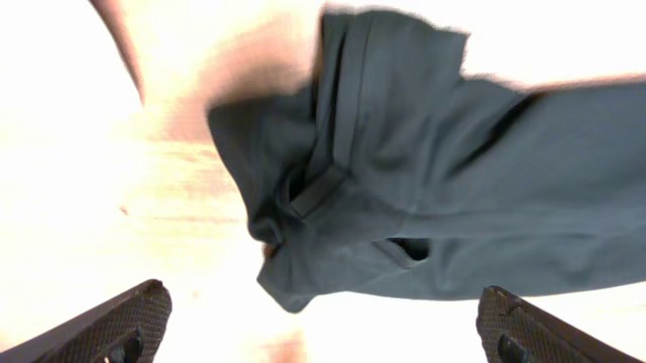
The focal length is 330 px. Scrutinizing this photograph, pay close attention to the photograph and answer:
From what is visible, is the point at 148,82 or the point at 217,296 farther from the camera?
the point at 217,296

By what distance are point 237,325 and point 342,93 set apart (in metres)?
0.276

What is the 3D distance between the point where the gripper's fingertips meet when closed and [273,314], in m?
0.288

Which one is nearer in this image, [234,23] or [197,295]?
[234,23]

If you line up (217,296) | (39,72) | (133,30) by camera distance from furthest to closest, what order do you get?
(217,296) → (133,30) → (39,72)

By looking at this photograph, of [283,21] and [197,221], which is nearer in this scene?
[283,21]

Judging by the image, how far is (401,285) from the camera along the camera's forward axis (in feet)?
1.087

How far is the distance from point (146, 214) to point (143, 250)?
0.043 metres

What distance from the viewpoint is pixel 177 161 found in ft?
0.963

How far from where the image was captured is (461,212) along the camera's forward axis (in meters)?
0.290

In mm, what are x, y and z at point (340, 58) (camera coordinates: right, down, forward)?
(13, -94, 248)

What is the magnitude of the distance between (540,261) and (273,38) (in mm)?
323

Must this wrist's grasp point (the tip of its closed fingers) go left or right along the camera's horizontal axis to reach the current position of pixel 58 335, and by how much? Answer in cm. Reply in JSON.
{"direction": "left", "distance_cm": 4.9}

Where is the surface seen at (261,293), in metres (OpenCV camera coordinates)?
(-0.065, 0.118, 0.346)

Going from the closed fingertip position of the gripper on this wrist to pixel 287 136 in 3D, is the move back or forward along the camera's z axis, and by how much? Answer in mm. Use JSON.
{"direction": "forward", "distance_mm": 173}

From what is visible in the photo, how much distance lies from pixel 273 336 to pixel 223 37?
1.014ft

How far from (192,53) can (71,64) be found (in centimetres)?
8.2

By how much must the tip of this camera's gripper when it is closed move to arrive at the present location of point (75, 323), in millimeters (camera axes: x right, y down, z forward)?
(-50, -5, -29)

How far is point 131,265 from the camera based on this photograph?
13.27 inches

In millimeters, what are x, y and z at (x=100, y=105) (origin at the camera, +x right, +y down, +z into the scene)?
(-171, -59, 248)

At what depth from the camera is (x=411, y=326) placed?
0.357 meters

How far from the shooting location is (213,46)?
0.257 metres

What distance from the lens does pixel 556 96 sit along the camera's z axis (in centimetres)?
26.1

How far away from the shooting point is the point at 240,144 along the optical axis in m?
0.271

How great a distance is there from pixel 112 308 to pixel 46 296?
0.396 metres

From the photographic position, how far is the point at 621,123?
26.8 cm

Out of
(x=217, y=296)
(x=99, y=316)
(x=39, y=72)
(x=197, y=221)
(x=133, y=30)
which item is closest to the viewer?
(x=99, y=316)
